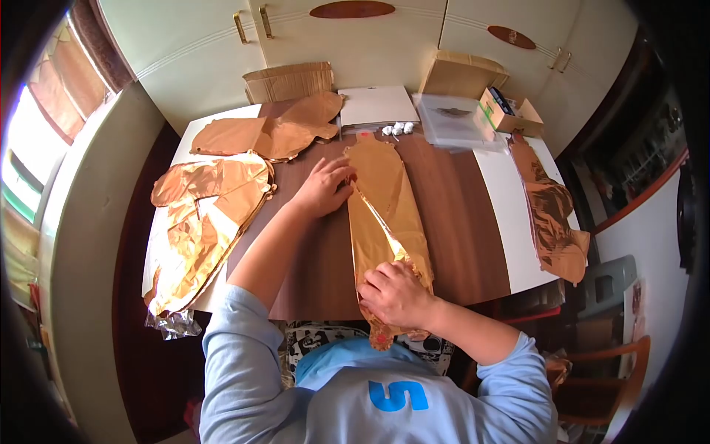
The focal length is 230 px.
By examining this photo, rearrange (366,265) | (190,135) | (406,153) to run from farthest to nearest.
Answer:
(190,135) → (406,153) → (366,265)

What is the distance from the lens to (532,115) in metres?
0.479

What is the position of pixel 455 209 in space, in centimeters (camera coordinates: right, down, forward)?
(21.8, -1.2, 43.2)

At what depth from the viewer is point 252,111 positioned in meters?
0.572

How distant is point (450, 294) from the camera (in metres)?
0.363

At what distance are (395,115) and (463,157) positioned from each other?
0.199 metres

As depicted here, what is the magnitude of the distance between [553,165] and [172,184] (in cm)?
111.1

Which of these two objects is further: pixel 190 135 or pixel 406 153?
pixel 190 135

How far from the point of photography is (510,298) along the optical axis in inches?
20.83

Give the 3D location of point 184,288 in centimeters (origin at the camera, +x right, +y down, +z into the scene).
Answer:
(-33.7, 14.9, 35.4)

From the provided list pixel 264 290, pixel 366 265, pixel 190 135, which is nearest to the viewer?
pixel 264 290

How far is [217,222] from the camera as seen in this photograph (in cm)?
41.9

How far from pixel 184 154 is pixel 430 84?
2.478 feet

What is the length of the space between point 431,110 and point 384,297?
499mm

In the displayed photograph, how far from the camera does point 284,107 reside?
0.576 meters

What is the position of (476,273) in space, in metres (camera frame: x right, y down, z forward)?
(0.241, 0.111, 0.375)

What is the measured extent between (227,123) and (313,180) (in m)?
0.397

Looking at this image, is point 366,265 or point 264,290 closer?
point 264,290

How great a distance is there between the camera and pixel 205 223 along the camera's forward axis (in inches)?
16.53

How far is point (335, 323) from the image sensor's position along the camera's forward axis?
583 millimetres

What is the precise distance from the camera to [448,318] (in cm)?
29.1

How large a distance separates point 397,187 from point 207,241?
40.3cm
